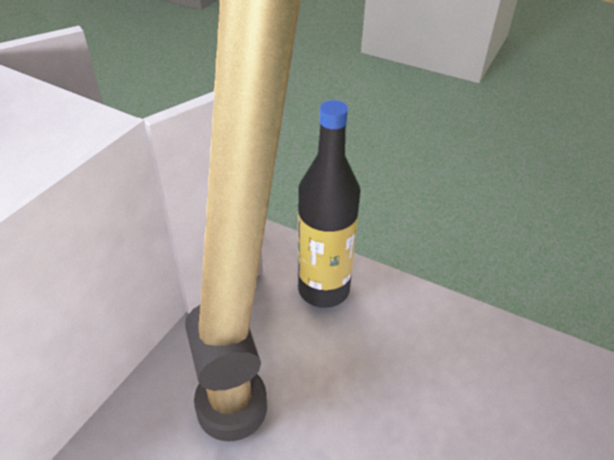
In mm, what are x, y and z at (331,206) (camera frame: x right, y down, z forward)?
(29, -27, 665)

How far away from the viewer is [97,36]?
2932 mm

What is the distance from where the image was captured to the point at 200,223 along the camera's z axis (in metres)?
0.692

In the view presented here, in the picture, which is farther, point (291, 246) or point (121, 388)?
point (291, 246)

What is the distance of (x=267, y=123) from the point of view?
0.392 meters

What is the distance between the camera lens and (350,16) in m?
3.145

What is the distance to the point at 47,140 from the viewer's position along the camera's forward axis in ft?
1.776

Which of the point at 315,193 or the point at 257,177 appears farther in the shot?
the point at 315,193

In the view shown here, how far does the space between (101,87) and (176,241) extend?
2159 millimetres

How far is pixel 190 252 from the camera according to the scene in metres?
0.709

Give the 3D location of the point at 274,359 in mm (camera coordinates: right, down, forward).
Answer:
(-41, 168, 737)

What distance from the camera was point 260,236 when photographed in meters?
0.474

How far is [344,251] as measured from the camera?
727mm

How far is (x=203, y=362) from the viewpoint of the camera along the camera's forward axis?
0.549 meters

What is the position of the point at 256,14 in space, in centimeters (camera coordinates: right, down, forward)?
(-3.0, -12.8, 33.8)

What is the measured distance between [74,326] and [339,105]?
1.187 ft

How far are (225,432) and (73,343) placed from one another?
0.632ft

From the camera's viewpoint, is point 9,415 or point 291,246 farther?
point 291,246

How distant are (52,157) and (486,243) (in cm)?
163.5

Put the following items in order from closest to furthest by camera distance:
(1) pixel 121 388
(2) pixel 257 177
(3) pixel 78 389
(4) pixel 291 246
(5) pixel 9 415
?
(2) pixel 257 177
(5) pixel 9 415
(3) pixel 78 389
(1) pixel 121 388
(4) pixel 291 246

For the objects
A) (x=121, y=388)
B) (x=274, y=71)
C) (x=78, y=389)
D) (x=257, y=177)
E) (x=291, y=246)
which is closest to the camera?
(x=274, y=71)

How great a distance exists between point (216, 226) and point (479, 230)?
165.1 centimetres

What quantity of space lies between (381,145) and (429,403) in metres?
1.711
